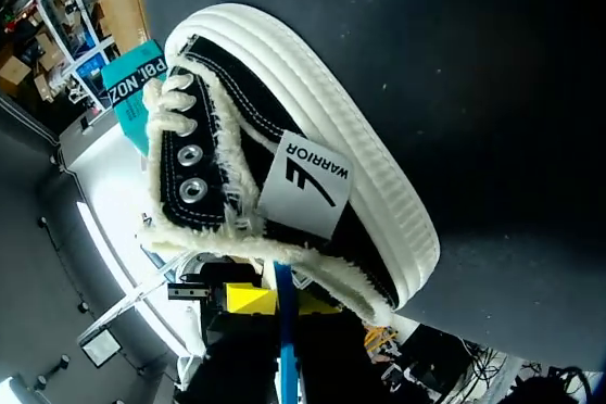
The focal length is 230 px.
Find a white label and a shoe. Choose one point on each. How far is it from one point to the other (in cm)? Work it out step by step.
White label: pixel (307, 184), depth ≈ 9.7 cm
Shoe: pixel (248, 83), depth ≈ 10.3 cm
Difference in the image plane ≈ 5.9 cm
Depth difference = 10.3 − 9.7 = 0.6 cm
Distance = √(difference in the image plane² + depth difference²) = √(5.9² + 0.6²) = 5.9 cm
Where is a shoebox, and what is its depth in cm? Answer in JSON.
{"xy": [124, 77], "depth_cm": 34.2}
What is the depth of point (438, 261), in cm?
11.6
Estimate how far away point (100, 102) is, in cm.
202.2
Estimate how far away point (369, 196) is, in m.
0.103
